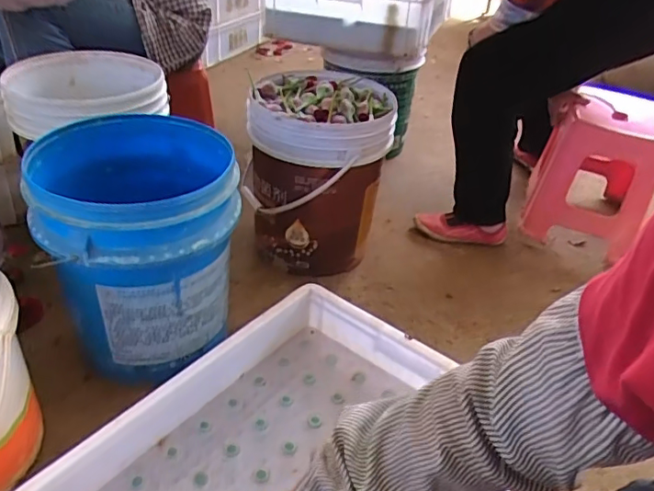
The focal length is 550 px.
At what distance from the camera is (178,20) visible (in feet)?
4.350

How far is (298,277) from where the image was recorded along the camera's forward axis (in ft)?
3.999

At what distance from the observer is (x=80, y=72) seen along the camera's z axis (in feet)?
3.862

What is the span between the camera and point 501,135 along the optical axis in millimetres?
1372

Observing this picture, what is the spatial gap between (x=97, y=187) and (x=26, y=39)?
42.4 centimetres

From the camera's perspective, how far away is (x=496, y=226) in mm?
1373

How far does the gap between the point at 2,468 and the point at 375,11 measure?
117.0 cm

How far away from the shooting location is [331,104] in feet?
3.579

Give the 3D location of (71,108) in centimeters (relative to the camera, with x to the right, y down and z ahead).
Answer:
(-44.5, -23.7, 95.3)

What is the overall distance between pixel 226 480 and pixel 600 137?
1.030 metres

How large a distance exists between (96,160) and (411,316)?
674mm

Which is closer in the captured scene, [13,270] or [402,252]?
[13,270]

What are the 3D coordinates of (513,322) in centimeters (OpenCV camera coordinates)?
(39.4, 16.3, 116.0)

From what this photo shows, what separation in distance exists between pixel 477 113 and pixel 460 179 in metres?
0.171

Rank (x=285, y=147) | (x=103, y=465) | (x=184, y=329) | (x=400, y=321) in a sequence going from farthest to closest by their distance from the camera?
(x=400, y=321) > (x=285, y=147) > (x=184, y=329) > (x=103, y=465)

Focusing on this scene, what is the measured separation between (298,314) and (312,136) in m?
0.323

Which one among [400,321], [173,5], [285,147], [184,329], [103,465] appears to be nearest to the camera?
[103,465]

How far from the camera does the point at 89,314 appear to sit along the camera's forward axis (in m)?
0.854

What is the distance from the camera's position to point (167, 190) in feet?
3.329

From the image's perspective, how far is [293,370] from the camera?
0.897m

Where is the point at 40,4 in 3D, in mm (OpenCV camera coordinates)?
(-588, -496, 1125)

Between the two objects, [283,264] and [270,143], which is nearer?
[270,143]
